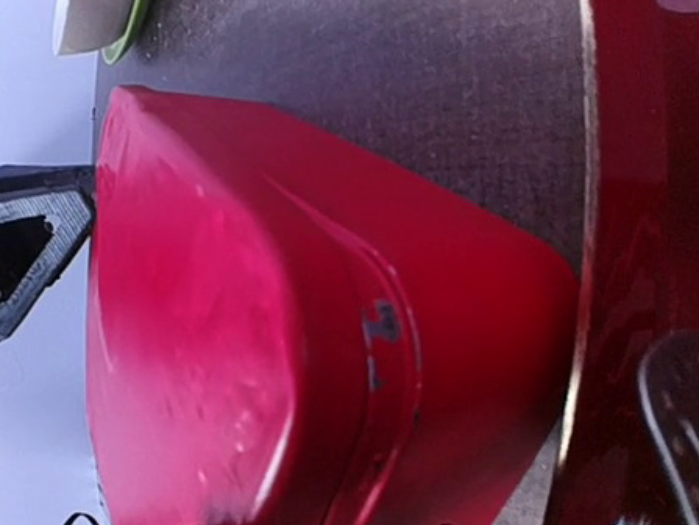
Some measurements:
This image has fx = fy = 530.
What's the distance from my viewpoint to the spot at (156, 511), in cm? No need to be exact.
Roughly 12 centimeters.
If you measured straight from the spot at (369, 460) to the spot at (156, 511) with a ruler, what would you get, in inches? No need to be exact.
My estimate is 3 inches.
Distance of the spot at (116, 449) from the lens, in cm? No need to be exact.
Looks like 17 centimeters.
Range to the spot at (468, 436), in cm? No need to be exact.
About 8 centimeters.
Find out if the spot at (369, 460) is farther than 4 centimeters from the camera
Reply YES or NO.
YES
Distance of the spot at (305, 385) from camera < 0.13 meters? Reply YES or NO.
YES
